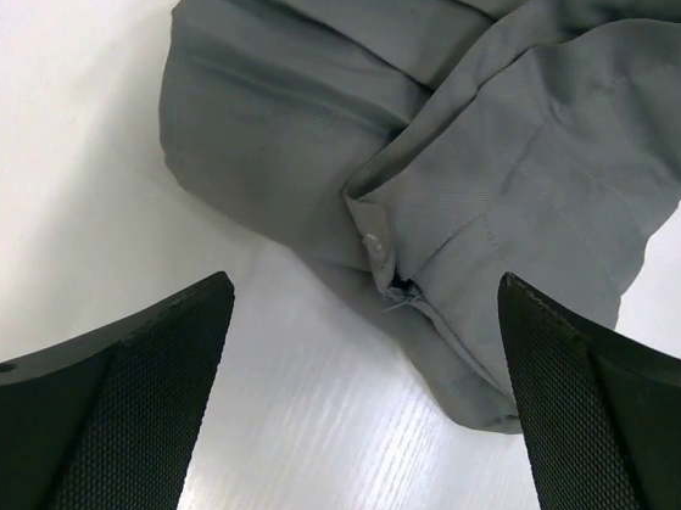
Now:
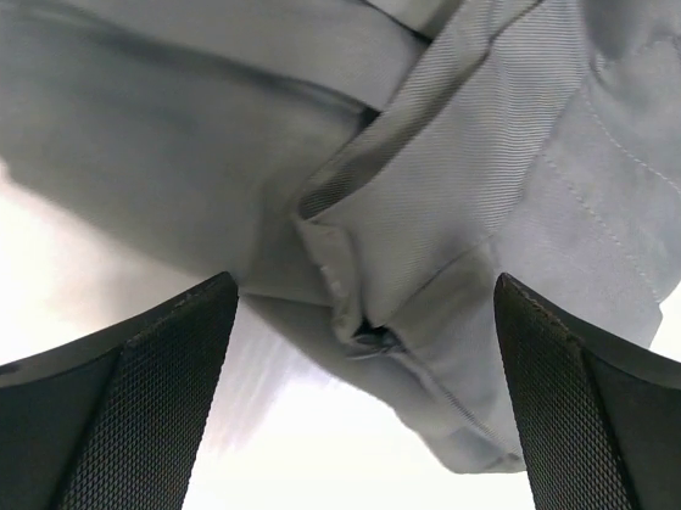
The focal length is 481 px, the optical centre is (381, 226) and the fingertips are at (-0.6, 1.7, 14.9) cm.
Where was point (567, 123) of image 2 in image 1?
[534, 146]
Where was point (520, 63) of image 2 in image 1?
[499, 104]
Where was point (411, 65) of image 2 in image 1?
[422, 103]
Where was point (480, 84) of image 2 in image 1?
[472, 115]
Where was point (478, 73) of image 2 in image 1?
[470, 108]
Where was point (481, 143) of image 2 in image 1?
[474, 154]
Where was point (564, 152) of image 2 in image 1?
[534, 165]
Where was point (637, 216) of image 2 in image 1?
[592, 214]
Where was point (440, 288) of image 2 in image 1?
[449, 252]
